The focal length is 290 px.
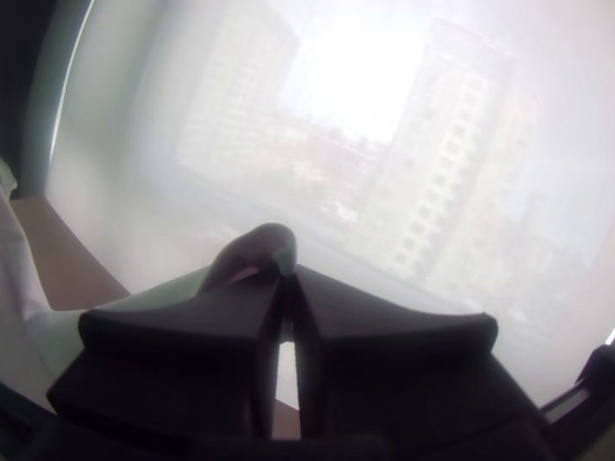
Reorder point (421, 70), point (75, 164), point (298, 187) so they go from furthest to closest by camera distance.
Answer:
point (75, 164) > point (298, 187) > point (421, 70)

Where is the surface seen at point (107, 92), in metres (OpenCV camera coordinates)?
(-0.582, -0.386, 0.635)

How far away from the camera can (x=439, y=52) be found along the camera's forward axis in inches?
15.34

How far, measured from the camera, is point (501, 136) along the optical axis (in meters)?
0.39

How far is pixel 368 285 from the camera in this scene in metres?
0.53

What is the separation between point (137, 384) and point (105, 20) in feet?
3.54

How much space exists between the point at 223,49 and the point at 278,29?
13.0cm

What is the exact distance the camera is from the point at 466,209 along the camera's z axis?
0.44 metres

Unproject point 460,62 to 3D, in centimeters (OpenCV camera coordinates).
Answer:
(26.4, -27.0, 38.3)

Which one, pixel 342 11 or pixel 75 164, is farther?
pixel 75 164

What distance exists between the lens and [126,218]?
705 mm

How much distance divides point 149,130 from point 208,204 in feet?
0.83

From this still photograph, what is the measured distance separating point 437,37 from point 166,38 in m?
0.61

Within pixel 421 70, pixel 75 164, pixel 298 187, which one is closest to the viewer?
pixel 421 70

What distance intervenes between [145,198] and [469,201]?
718 mm

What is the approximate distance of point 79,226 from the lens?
811 millimetres

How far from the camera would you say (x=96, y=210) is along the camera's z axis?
75.1 centimetres

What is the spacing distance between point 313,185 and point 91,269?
1.648ft

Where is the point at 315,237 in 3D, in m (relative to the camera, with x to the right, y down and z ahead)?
(0.015, 0.013, 0.541)

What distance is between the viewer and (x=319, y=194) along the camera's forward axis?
0.52 metres

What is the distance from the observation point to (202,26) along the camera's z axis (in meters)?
0.51

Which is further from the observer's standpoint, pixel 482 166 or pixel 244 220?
pixel 244 220

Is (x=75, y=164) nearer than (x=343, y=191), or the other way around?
(x=343, y=191)
